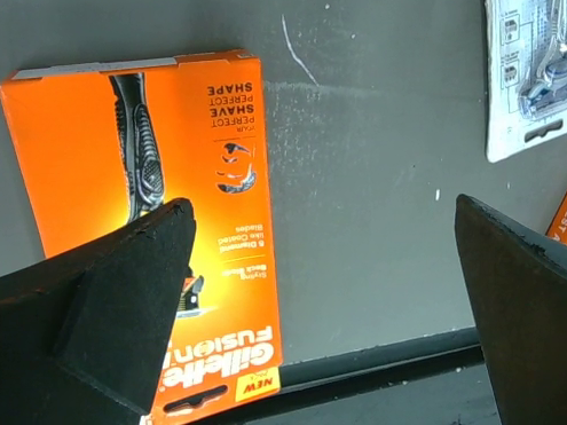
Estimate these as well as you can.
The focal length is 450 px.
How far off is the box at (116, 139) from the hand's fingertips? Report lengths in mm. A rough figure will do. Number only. 94
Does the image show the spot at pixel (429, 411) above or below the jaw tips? below
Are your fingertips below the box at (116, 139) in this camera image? yes
